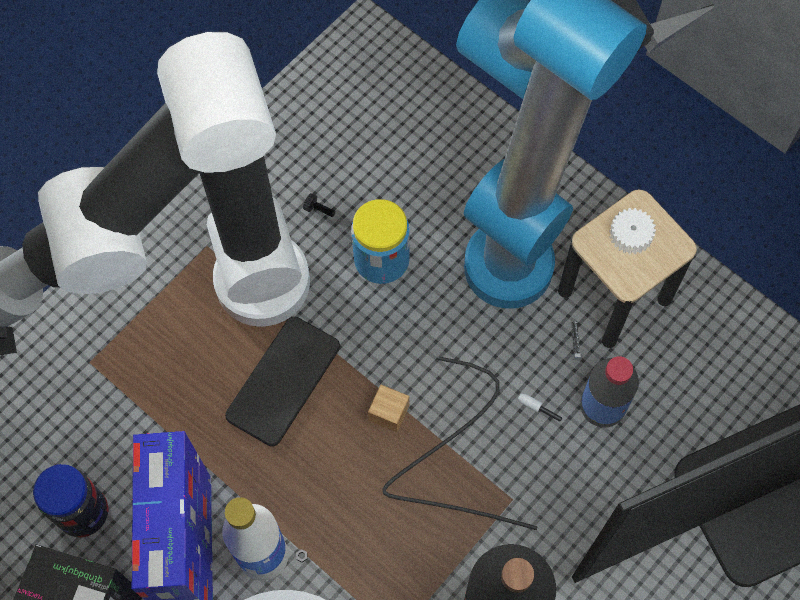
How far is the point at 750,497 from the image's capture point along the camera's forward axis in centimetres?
143.8

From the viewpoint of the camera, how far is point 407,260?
1.65 metres

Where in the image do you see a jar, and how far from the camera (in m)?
(70, 500), 1.450 m

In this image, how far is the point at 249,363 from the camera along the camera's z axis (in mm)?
1633

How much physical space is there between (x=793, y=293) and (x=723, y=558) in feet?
4.09

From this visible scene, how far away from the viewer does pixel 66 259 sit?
1.30 metres

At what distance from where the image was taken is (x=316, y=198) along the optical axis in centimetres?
170.7

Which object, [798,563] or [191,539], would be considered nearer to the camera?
[191,539]

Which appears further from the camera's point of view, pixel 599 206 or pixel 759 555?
pixel 599 206

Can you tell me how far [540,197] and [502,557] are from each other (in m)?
0.41

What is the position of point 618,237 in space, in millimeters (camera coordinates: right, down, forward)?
(253, -72, 1500)

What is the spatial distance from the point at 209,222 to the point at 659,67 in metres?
1.58

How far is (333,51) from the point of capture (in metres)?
1.80

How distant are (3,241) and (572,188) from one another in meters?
1.45

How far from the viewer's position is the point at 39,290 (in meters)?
1.45

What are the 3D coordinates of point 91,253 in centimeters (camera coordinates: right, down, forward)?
(-30.8, -4.6, 129.6)

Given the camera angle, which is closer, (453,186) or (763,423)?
(763,423)

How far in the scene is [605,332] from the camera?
161.0cm
